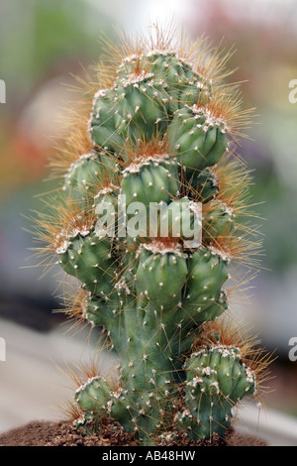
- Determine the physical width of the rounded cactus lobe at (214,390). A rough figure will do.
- Somewhere near 2 cm.
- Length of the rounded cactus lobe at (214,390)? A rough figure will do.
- About 3 cm.
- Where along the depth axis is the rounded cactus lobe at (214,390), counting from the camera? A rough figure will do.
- 25 cm from the camera.
